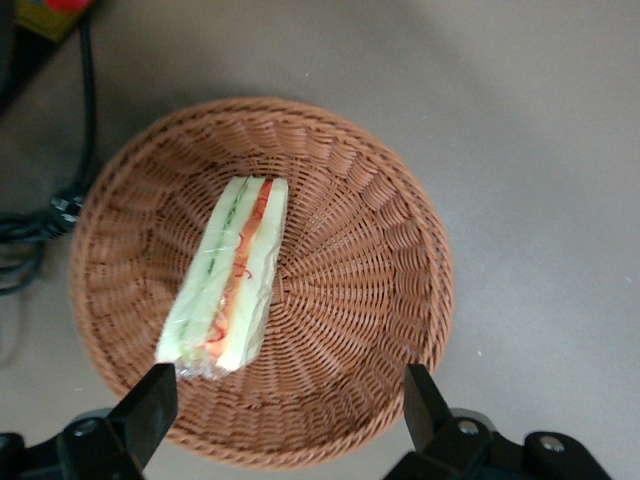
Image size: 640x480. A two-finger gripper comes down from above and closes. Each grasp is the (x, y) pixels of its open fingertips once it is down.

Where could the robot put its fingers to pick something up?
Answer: [[165, 313], [271, 338]]

